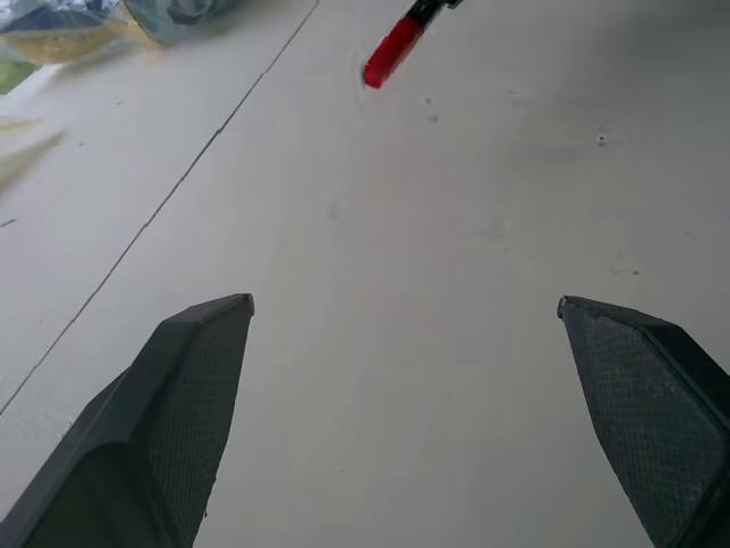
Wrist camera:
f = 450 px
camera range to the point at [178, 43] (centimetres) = 41.7
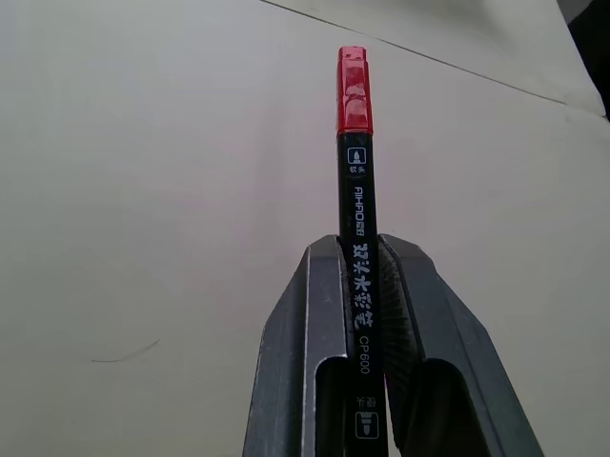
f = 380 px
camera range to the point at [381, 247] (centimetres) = 9.0
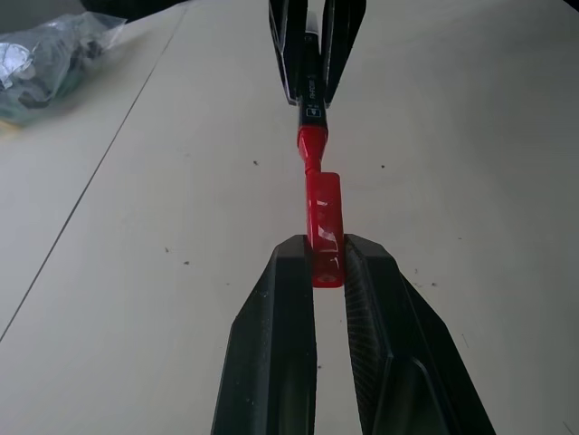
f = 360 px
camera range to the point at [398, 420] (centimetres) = 6.3
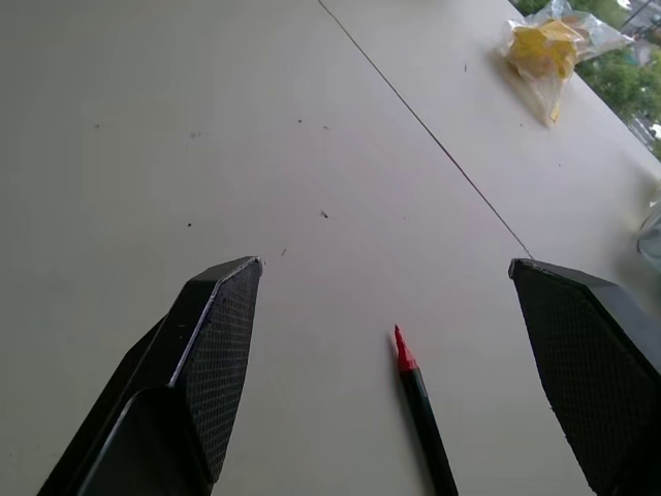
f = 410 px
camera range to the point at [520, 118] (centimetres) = 48.2
